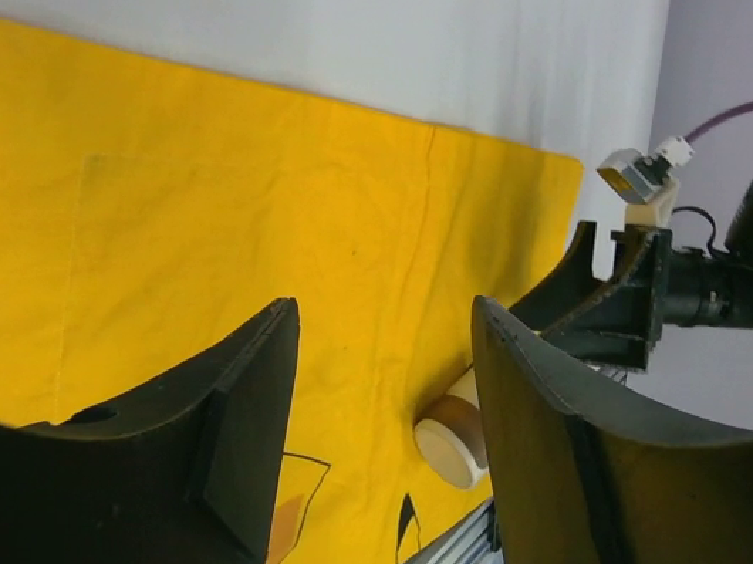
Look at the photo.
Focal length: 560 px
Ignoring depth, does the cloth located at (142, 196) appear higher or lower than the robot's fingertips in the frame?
Higher
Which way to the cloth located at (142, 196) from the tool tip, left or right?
Left
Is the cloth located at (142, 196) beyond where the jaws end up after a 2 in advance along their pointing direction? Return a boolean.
True
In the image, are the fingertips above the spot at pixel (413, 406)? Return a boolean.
True
